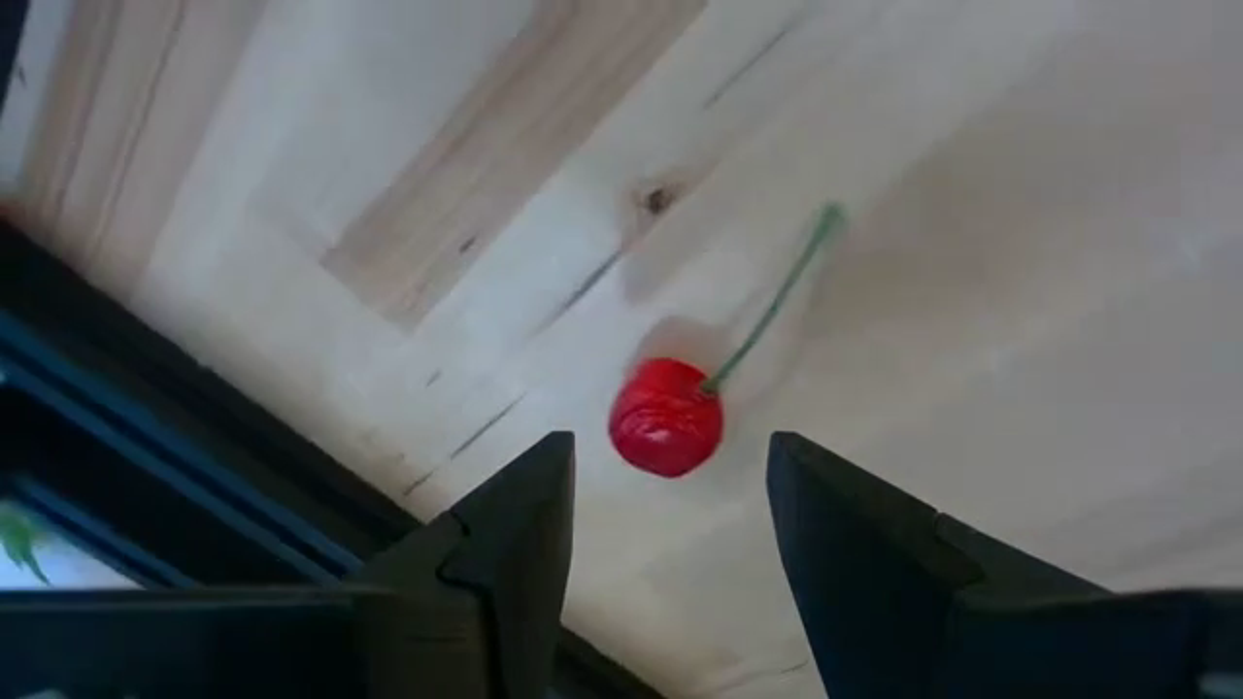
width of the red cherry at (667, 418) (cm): 2.2
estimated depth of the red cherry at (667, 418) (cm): 12.3
